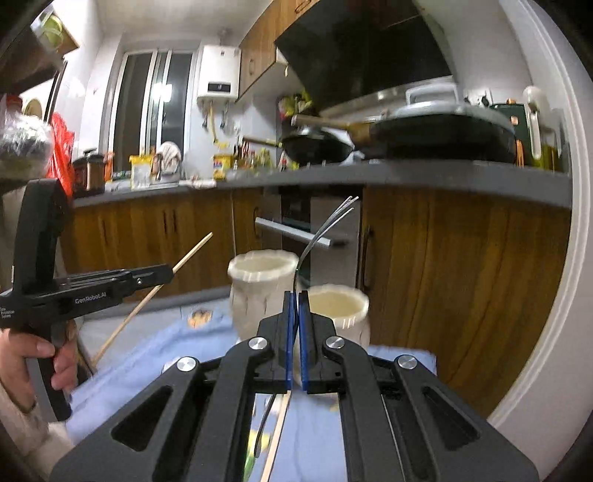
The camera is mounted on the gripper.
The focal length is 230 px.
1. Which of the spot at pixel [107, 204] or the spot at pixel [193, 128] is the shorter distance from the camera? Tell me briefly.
The spot at pixel [107, 204], I think.
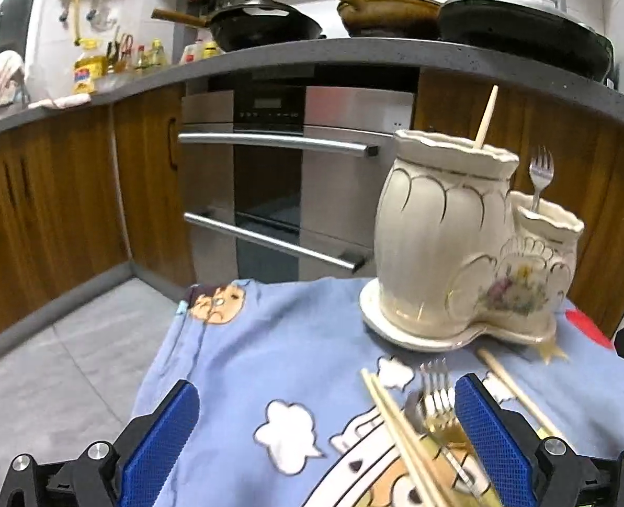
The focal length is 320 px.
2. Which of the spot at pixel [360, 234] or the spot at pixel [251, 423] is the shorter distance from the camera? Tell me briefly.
The spot at pixel [251, 423], I think.
